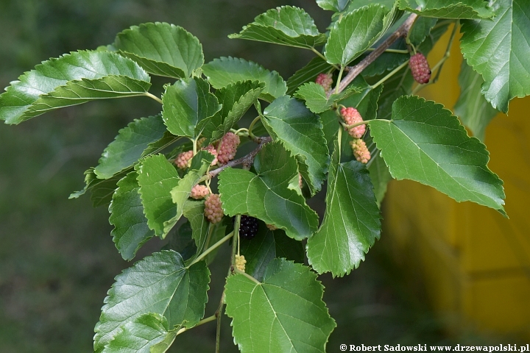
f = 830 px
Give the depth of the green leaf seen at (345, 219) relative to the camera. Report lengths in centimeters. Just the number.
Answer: 49
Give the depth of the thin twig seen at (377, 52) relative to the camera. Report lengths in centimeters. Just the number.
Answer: 55
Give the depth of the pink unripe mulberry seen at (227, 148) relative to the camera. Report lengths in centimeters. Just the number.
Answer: 50
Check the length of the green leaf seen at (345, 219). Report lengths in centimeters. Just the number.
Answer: 7
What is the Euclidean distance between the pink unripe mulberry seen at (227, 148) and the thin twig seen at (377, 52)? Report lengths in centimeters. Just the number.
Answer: 13
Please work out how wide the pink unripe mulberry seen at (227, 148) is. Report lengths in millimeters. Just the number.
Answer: 12
